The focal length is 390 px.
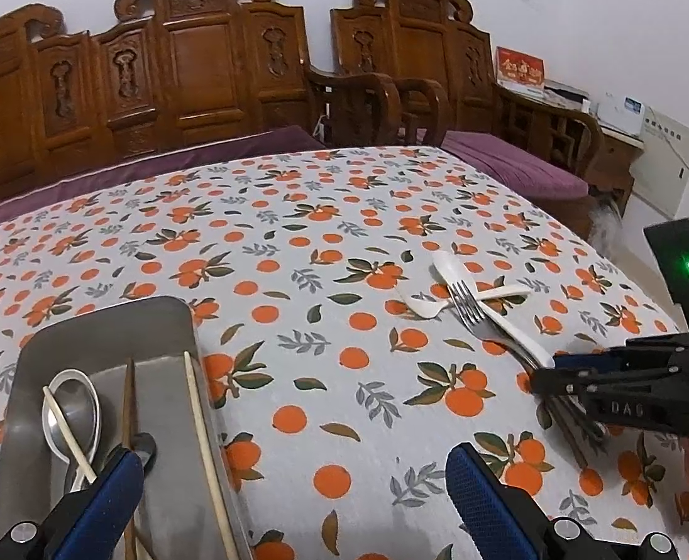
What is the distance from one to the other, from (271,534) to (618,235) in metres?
1.88

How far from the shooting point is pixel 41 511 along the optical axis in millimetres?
134

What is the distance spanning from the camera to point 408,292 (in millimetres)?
336

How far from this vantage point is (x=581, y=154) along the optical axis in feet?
3.61

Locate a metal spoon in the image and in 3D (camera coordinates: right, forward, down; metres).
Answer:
[79, 411], at (-0.169, 0.195, 0.080)

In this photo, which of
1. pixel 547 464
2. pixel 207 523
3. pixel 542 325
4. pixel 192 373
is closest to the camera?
pixel 207 523

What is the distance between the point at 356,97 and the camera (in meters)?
0.89

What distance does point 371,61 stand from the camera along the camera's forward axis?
4.082ft

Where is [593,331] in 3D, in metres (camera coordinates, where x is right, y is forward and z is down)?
(0.242, 0.315, 0.038)

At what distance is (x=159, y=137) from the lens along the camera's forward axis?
106.2cm

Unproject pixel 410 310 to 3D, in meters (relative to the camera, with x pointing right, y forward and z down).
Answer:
(0.054, 0.315, 0.024)

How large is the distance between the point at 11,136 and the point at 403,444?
139.2 cm

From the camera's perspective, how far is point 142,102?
1.01 m

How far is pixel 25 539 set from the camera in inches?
1.79

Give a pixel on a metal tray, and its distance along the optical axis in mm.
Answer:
[95, 330], 217 mm

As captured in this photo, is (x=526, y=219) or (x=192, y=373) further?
(x=526, y=219)

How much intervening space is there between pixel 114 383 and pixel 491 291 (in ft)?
1.04

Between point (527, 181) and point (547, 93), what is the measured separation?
3.010 feet

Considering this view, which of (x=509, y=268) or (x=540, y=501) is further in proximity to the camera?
(x=509, y=268)
